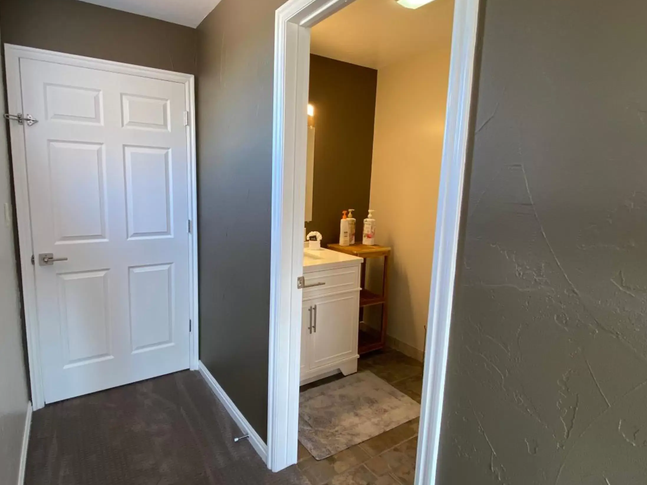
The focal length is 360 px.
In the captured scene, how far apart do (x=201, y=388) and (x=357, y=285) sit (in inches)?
49.6

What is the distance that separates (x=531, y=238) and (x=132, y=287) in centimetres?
219

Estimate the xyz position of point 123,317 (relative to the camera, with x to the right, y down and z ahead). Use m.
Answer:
(-1.31, 0.48, 2.17)

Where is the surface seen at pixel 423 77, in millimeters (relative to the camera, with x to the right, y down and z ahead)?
(719, -1241, 2753)

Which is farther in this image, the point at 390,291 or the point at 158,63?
the point at 390,291

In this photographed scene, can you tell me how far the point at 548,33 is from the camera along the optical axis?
2.33 ft

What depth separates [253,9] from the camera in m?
1.58

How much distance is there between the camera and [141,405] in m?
2.08

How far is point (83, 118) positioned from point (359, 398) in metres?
2.40

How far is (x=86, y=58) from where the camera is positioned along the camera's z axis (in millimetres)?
1819

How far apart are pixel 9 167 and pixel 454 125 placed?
6.94ft

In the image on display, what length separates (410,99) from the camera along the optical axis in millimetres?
2869

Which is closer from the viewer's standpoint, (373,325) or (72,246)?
(72,246)

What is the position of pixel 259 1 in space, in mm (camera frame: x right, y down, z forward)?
(-294, -1080, 1540)

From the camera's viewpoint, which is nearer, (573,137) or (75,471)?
(573,137)

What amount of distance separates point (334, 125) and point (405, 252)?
1182 millimetres

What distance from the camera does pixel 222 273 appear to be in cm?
207

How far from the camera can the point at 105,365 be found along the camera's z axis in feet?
7.06

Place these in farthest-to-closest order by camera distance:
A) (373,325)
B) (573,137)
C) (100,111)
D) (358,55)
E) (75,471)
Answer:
1. (373,325)
2. (358,55)
3. (100,111)
4. (75,471)
5. (573,137)

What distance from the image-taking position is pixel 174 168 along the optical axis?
86.8 inches

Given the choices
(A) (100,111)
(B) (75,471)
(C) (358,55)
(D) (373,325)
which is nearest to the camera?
(B) (75,471)

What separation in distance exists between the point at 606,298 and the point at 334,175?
2433 mm

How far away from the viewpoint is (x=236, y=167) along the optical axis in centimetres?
183
